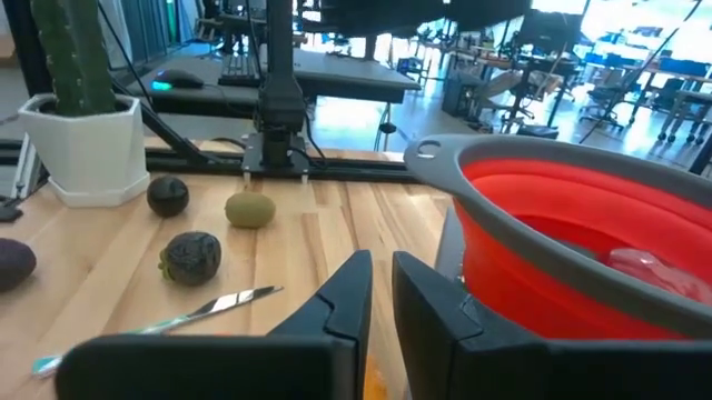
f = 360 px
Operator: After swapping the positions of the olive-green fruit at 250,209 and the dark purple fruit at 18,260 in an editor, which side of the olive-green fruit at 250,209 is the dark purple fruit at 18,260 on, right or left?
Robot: Right.
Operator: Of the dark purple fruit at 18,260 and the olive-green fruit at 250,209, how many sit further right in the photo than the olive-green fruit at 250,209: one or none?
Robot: None.
